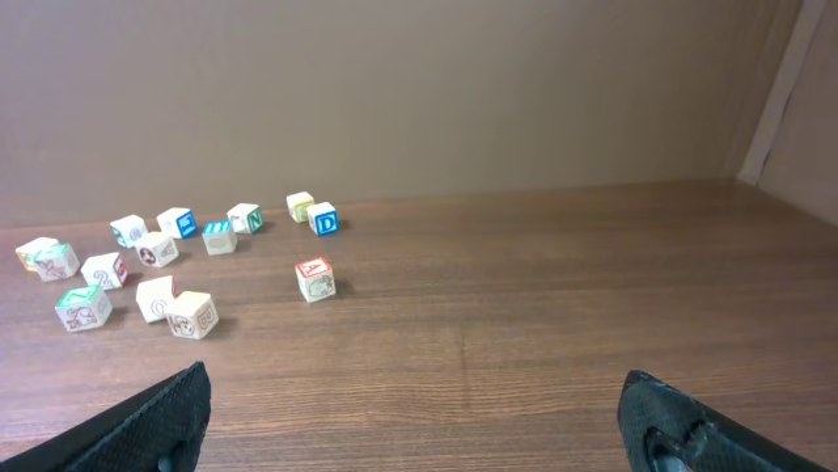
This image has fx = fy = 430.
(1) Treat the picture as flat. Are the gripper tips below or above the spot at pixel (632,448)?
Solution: Above.
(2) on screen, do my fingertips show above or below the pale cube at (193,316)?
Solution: Below.
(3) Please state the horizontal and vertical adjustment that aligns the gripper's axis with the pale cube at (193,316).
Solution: Left: 198 millimeters; down: 150 millimeters.
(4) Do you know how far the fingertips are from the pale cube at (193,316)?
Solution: 343 millimeters.
